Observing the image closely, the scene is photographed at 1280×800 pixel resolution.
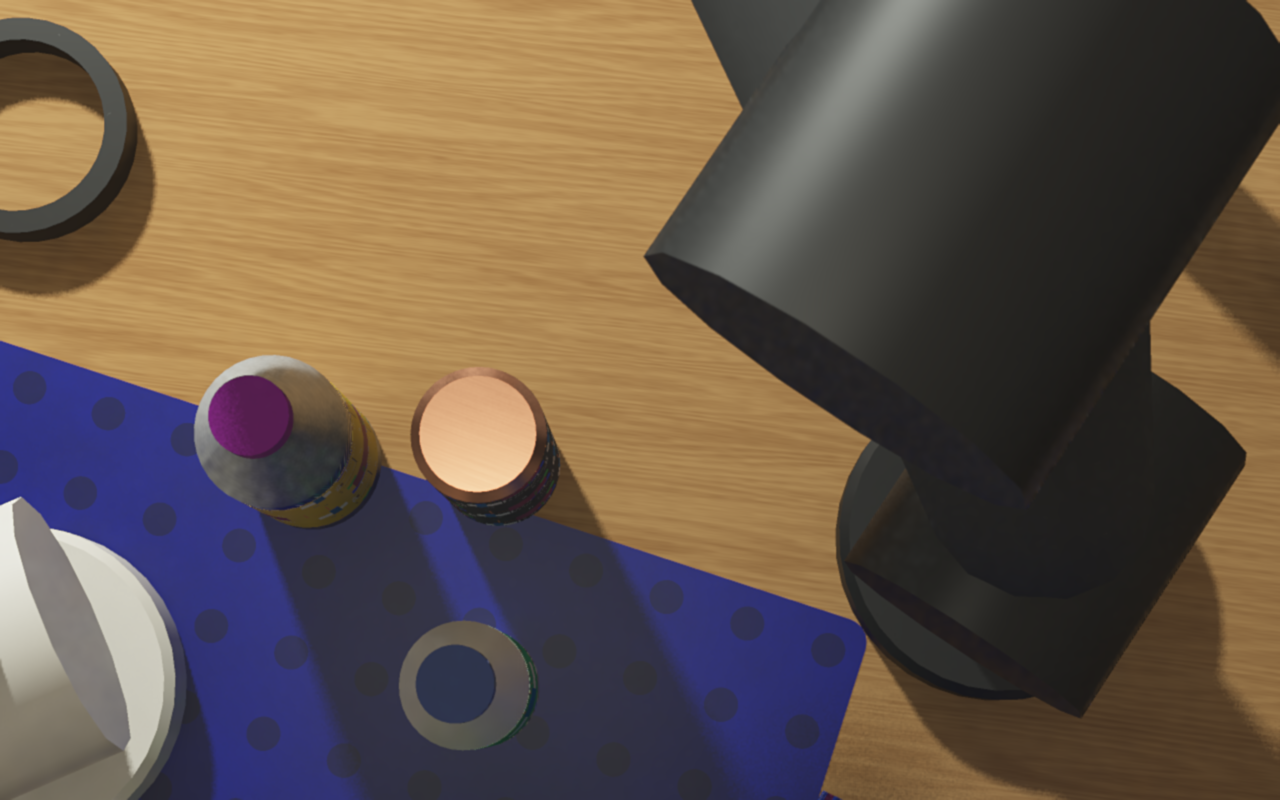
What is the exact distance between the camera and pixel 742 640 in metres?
1.158

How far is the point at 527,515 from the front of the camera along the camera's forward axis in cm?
114.7

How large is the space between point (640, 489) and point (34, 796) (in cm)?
28.7

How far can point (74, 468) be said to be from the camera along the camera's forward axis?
3.840ft

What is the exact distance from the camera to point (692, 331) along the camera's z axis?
117.5 cm

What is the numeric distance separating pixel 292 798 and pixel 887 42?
0.657m

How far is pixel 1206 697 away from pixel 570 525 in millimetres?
284

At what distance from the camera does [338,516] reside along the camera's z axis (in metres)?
1.140

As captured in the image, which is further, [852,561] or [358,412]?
[358,412]

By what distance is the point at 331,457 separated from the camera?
40.82 inches

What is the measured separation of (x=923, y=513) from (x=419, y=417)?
0.666ft

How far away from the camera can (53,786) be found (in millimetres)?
1120

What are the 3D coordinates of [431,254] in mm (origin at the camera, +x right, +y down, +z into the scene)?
(-92, -64, 1180)

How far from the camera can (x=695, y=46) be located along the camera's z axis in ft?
3.903

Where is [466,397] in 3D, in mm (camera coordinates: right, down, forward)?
(-67, -1, 1037)

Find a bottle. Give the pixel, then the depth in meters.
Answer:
[468,686], 1.019 meters

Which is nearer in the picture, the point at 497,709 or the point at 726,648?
the point at 497,709

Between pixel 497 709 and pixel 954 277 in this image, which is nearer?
pixel 954 277
